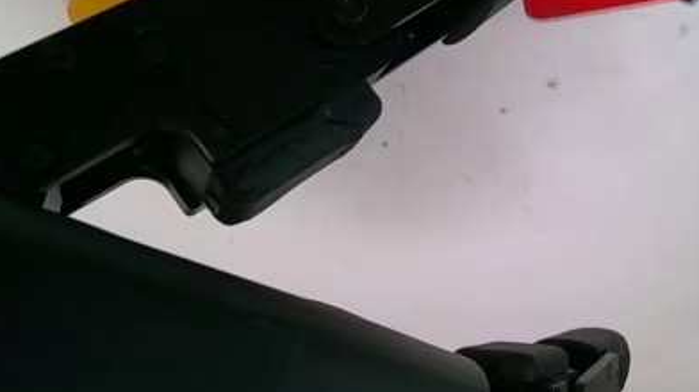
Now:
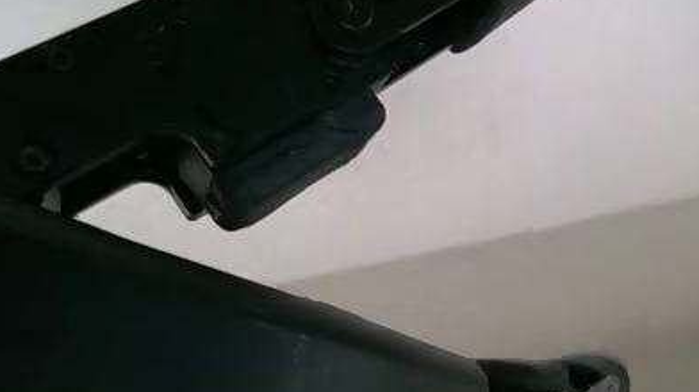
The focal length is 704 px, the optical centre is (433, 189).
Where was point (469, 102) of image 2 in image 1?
[390, 305]
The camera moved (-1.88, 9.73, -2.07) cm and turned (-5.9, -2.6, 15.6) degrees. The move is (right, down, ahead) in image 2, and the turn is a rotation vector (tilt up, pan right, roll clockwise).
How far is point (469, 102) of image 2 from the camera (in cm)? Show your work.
In image 1: (390, 305)
Lens distortion: small
With the camera's turn undone = (390, 305) rotated by (5.9, 2.6, -15.6) degrees = (445, 235)
Parallax in y = 235 − 102 = 133 px
Pixels from centre = 235 − 189 = 46 px
Depth = (focal length × move down − pixels from centre × move ahead) ÷ parallax = (704 × 9.73 − 46 × (-2.07)) ÷ 133 = (6849.92 − (-95.22)) ÷ 133 = 6945.14 ÷ 133 = 52.2 cm
